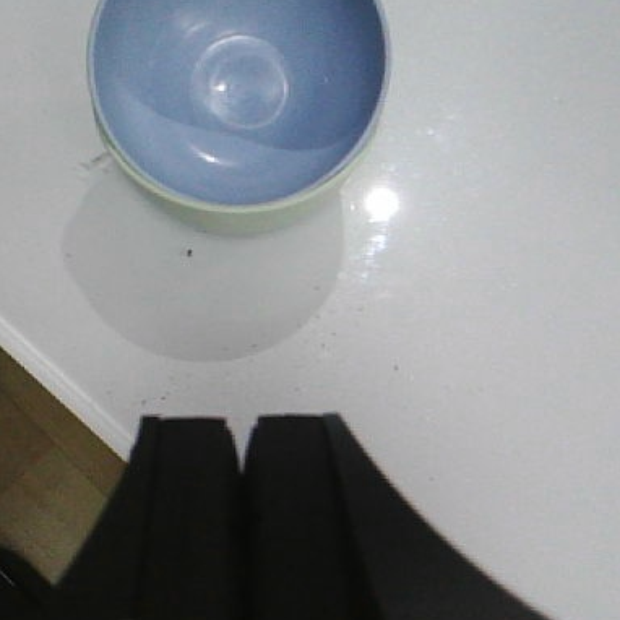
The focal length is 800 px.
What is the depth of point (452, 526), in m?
0.33
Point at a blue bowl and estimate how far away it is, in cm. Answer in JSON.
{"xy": [237, 44], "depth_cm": 40.6}
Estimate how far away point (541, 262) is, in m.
0.39
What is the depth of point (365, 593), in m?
0.08
